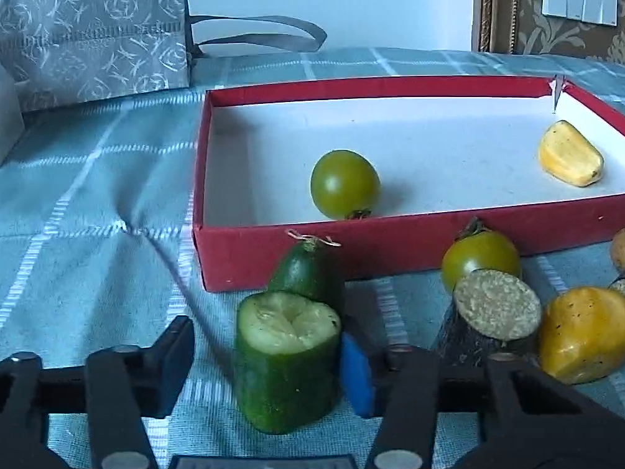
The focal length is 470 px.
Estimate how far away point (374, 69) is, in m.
0.488
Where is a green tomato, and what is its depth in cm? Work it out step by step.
Position in the image: (344, 184)
Edges: (310, 184), (380, 184)
Apparent size = 380 - 310 = 70 px
True size ≈ 3.5 cm
Distance from the camera = focal length · true size / apparent size = 470 · 3.5 / 70 = 23.5 cm
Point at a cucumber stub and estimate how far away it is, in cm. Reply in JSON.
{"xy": [288, 361], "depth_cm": 13.3}
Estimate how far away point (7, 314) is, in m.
0.195
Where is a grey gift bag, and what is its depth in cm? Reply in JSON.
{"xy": [88, 41], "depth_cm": 41.3}
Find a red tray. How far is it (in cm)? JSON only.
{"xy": [449, 237], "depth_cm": 18.9}
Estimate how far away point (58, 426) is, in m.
0.140
